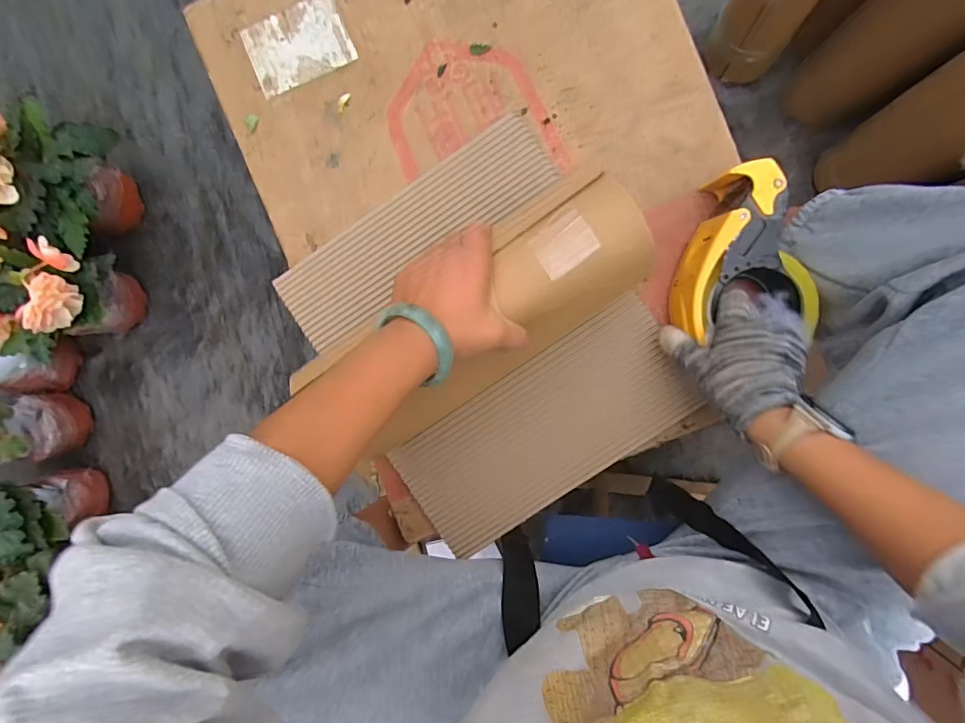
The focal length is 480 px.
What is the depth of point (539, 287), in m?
0.35
